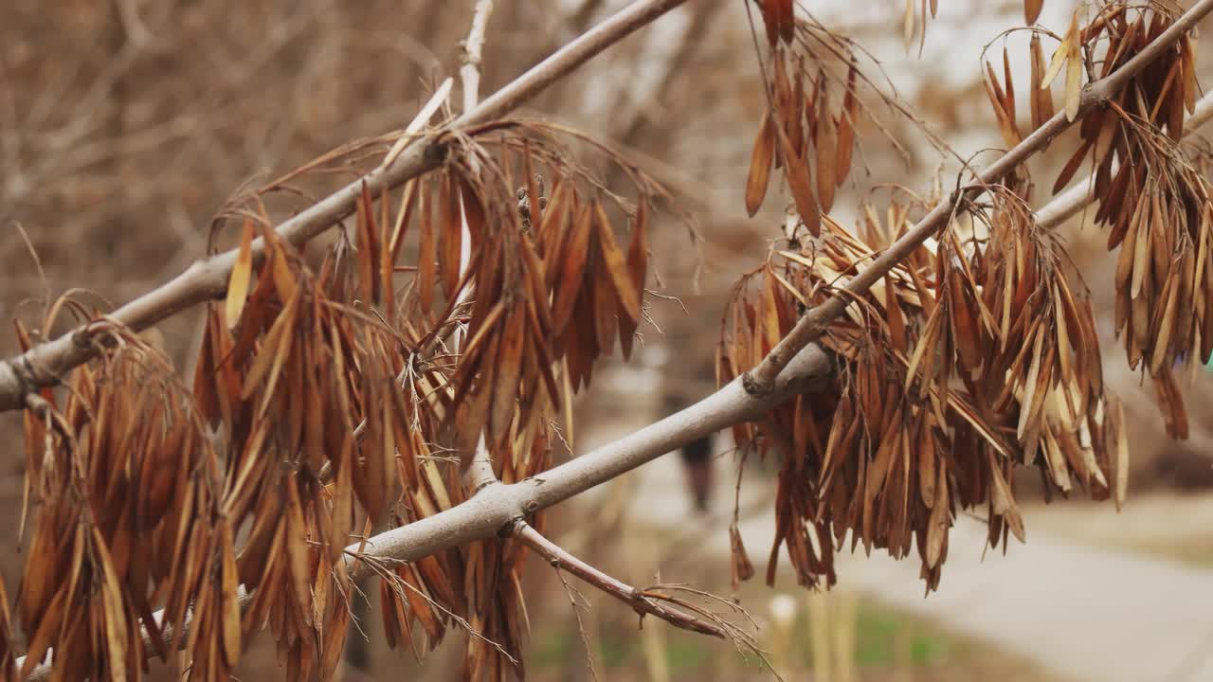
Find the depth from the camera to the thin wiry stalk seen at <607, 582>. I'd estimate 0.555 meters.
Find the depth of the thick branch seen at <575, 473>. I'd estimate 0.571 meters.
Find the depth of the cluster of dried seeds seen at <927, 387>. I'd estimate 0.548 meters.
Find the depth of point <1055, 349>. I'd estimate 0.545 meters.
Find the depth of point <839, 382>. I'd estimate 0.581 meters.
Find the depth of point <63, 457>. I'd estimate 0.483 meters.
